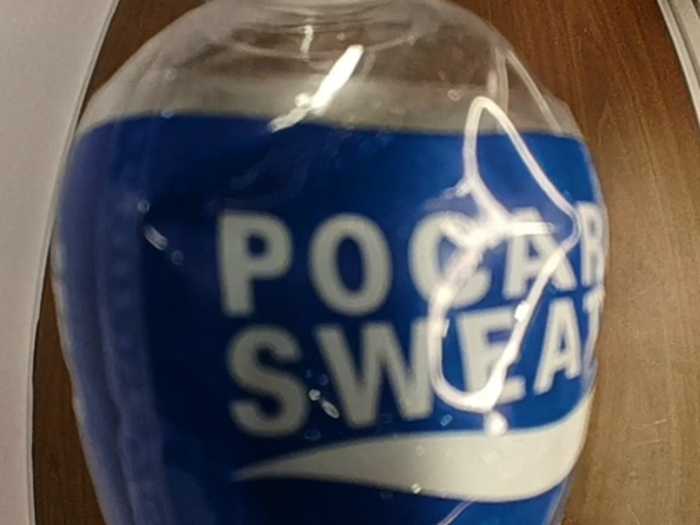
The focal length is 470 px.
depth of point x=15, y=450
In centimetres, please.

roughly 43.7 centimetres

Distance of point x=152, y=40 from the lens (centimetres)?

roughly 52.8 centimetres

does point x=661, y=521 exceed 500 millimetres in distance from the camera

no

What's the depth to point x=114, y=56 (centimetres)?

roughly 55.0 centimetres

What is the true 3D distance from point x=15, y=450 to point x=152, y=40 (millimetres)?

roughly 547 millimetres

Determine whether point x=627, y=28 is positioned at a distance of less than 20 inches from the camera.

yes

